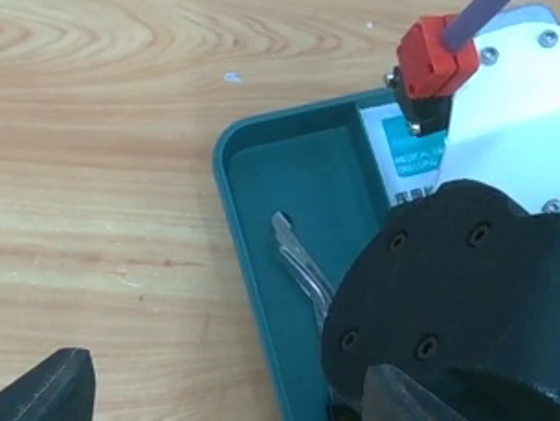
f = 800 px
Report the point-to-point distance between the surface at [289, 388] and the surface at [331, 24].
201 millimeters
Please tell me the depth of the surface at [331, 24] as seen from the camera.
448 millimeters
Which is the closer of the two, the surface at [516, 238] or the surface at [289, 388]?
the surface at [516, 238]
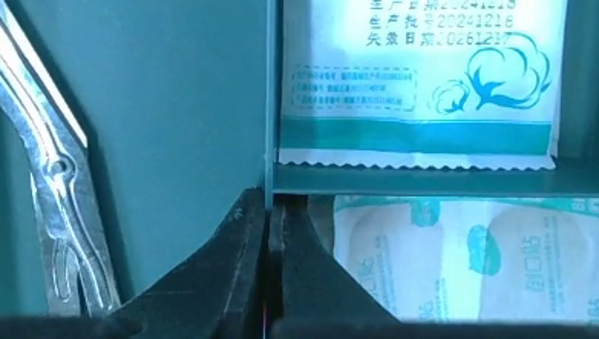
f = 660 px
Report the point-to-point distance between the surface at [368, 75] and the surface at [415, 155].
20 millimeters
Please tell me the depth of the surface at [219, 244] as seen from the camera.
109 millimeters
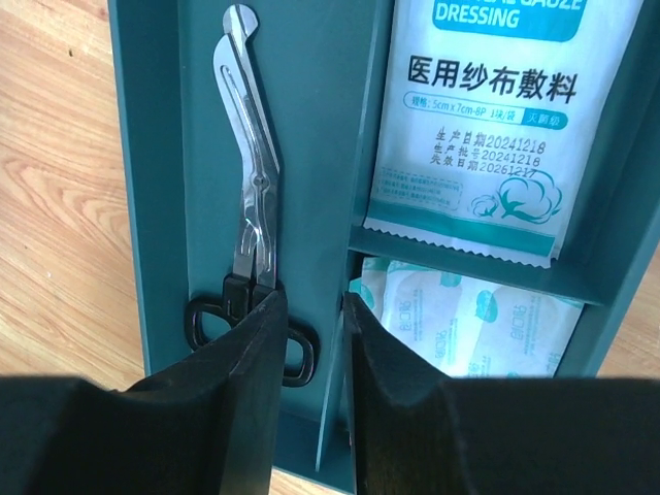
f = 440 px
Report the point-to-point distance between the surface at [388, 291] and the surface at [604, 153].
80 millimeters
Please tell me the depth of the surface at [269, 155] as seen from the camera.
154 millimeters
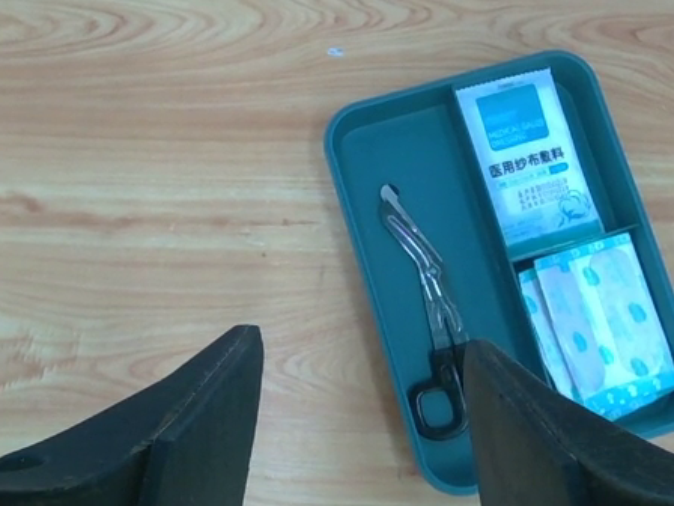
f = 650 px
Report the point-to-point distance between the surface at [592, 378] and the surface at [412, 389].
98 millimeters
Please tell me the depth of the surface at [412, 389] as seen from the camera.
357 millimeters
